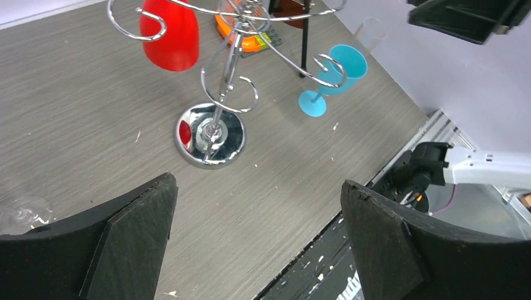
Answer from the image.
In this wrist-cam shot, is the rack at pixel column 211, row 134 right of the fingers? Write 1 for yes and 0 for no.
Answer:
0
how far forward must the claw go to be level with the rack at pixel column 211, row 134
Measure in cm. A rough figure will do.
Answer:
29
